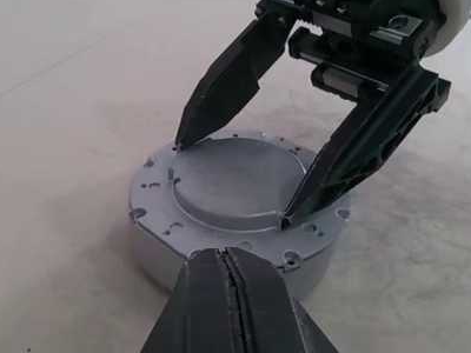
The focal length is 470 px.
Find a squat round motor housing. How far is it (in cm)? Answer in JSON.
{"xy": [217, 194], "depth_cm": 19.6}
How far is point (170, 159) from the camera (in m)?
0.222
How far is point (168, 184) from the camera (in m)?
0.209
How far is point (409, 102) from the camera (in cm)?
16.9
